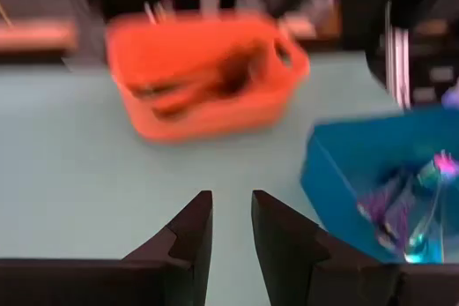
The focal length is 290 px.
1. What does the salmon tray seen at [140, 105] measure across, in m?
0.204 m
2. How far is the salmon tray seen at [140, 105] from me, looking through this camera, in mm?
267 mm
